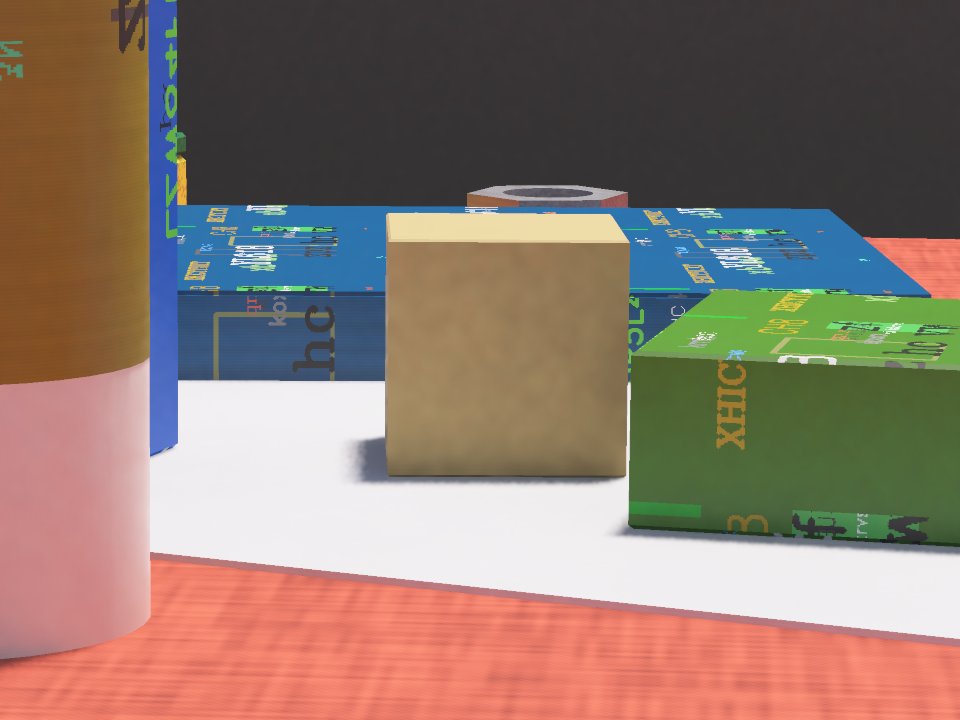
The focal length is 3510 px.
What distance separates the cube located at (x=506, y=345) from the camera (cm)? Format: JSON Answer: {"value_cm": 63.9}
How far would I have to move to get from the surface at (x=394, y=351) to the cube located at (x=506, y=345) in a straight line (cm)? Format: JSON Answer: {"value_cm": 2.0}
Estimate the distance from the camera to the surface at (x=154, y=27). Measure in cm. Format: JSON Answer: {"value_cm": 64.9}
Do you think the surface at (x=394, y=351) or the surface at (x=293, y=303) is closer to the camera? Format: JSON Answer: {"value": "surface at (x=394, y=351)"}
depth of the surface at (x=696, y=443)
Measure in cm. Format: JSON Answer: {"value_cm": 59.2}
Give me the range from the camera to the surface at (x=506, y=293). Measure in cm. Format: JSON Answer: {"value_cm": 63.7}
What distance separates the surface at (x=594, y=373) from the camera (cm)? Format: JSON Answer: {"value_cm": 64.0}
